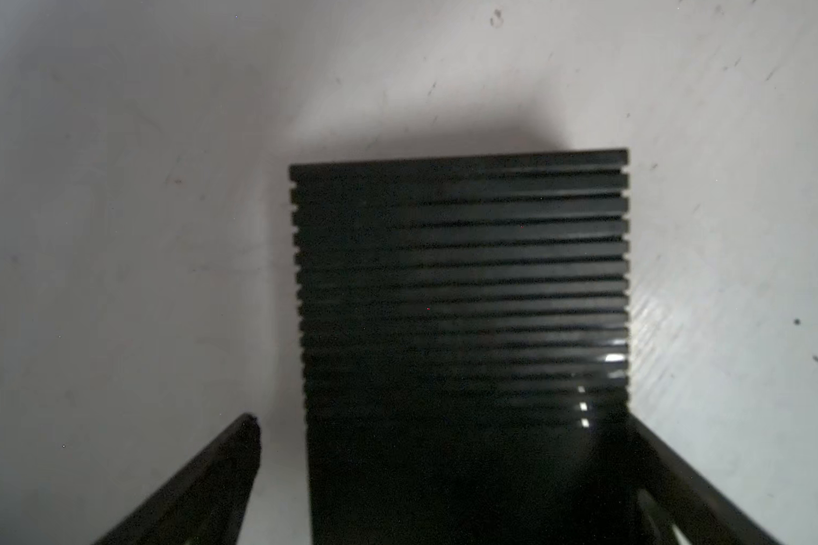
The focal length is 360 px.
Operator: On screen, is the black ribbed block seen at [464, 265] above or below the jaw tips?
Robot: Above.
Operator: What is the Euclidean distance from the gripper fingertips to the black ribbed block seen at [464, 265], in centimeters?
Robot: 5.1cm.
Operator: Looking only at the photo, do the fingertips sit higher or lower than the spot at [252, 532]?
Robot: Higher.
